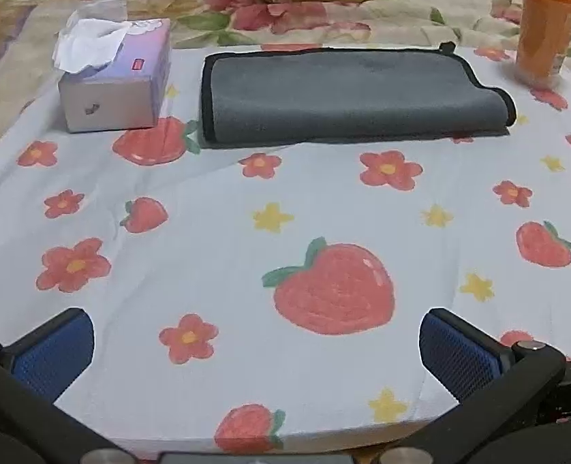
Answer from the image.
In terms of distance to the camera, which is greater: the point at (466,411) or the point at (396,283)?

It would be the point at (396,283).

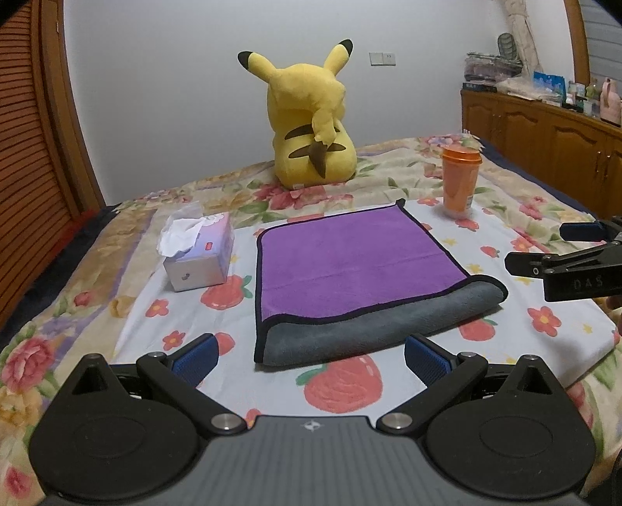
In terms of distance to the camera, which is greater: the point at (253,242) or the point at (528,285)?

It would be the point at (253,242).

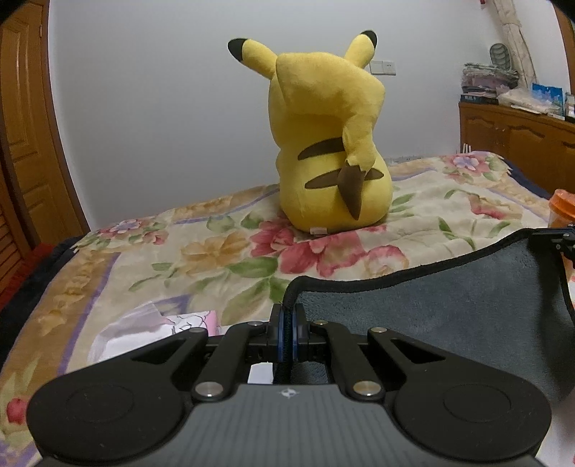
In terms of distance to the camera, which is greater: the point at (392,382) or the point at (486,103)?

It would be the point at (486,103).

